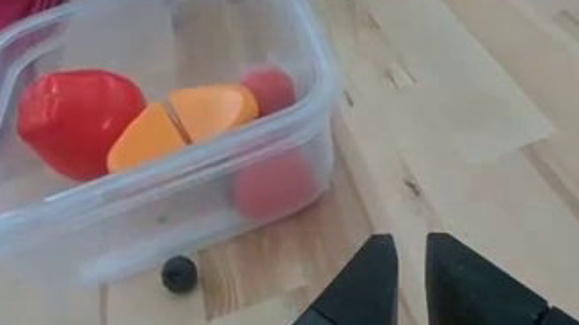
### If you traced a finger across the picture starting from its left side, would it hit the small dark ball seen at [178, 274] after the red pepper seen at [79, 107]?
Yes

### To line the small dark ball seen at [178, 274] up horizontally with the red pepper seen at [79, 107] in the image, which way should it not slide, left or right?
Right

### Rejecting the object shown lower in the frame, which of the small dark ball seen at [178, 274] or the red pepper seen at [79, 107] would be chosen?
The red pepper

